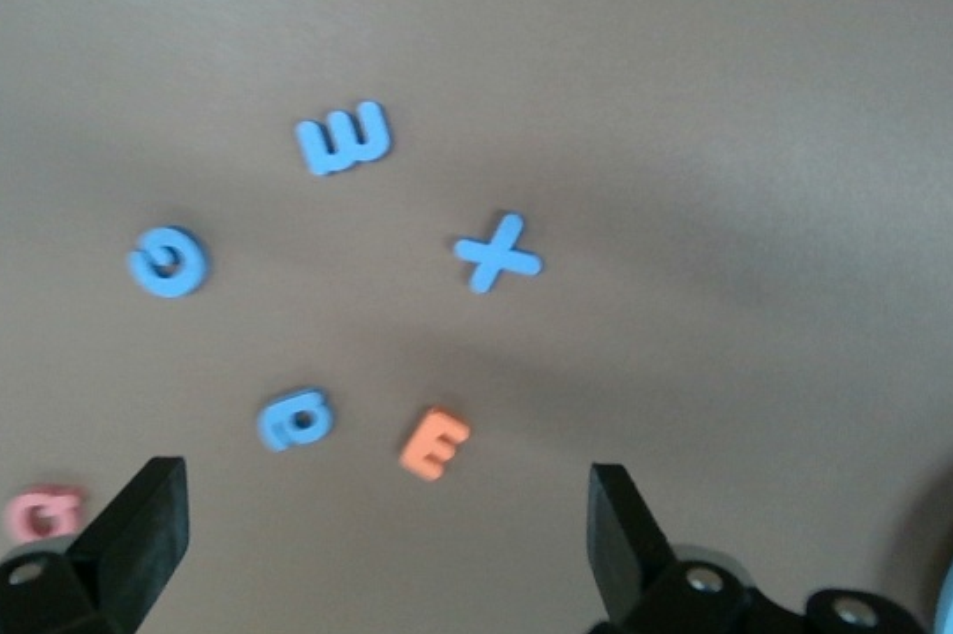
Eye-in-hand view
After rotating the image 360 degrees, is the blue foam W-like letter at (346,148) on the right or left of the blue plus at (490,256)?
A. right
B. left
B. left
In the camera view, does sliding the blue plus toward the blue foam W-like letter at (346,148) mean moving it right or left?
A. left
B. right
A. left
